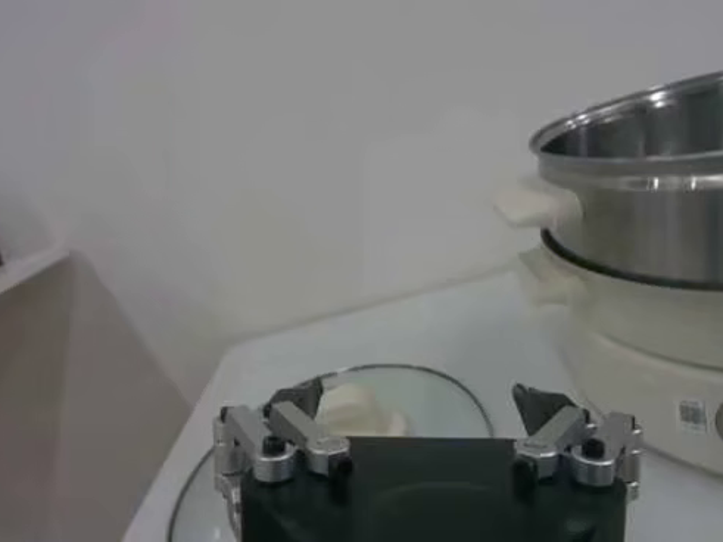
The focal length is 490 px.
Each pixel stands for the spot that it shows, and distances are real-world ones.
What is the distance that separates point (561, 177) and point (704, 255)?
0.310ft

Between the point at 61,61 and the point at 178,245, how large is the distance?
0.258m

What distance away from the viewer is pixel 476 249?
2.206 feet

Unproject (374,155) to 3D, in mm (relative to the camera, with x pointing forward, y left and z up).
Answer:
(634, -18, 150)

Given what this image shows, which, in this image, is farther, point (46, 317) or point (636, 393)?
point (46, 317)

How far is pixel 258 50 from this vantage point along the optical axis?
598 mm

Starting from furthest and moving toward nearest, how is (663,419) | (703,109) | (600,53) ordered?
(600,53) → (703,109) → (663,419)

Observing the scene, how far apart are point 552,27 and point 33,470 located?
104.1 cm

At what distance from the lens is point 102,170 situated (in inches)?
26.07

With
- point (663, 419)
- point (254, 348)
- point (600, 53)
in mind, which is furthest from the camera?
point (254, 348)

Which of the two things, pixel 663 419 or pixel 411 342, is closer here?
pixel 663 419

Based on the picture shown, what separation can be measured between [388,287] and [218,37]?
0.384 meters

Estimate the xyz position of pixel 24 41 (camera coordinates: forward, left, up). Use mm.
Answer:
(610, 401, 273)

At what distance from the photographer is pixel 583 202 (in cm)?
28.5

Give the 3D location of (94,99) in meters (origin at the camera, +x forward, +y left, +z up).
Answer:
(0.630, 0.331, 0.214)

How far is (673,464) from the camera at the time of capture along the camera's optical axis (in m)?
0.318

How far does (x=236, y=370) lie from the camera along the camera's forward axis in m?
0.658

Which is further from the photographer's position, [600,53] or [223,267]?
[223,267]

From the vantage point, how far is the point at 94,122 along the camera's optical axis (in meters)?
0.640

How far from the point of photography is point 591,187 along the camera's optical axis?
0.275 metres

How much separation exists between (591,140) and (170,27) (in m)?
0.499

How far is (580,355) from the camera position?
1.207 feet

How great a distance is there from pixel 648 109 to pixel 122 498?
97.5cm
